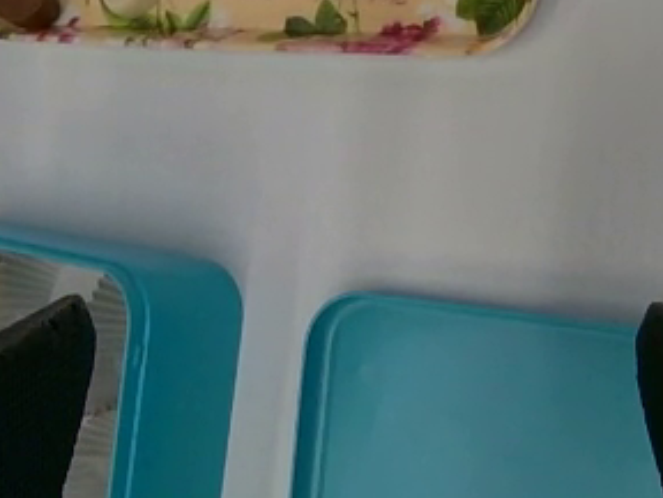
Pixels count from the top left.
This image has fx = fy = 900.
Can you estimate how far pixel (270, 310) is from pixel (592, 349)? [cm] Digits only.

13.0

Distance, pixel (109, 26) to pixel (293, 252)? [cm] Digits only.

14.6

What's the 3D distance pixel (201, 326) to pixel (21, 400)? [cm] Digits only.

22.3

What distance separates pixel (599, 379) from the camera? [cm] Digits only.

28.4

From the camera's viewpoint, is pixel (293, 252) closer in than pixel (592, 349)? Answer yes or no.

No.

Can you see whether pixel (21, 400) or pixel (109, 26) is farther from the camera?

pixel (109, 26)

Checking: how far is pixel (270, 310) from my camera right now? [cm] Digits only.

35.9

